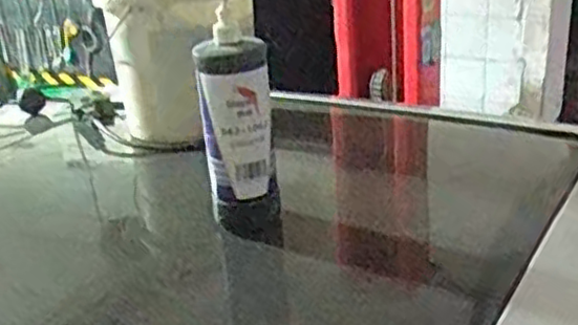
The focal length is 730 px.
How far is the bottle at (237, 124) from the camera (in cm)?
86.9
